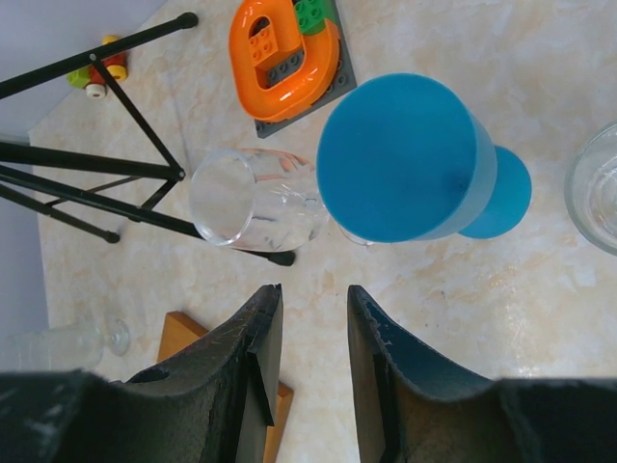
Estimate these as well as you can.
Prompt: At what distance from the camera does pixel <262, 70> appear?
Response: 0.447 m

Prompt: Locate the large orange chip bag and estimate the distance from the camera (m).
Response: Not in the image

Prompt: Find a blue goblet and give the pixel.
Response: <401, 159>

